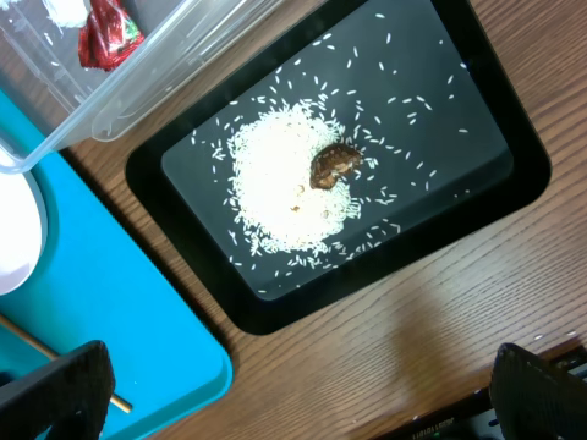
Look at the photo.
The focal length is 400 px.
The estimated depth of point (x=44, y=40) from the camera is 317 mm.
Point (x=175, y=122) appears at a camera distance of 328 mm.
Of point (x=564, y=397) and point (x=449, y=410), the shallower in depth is point (x=564, y=397).
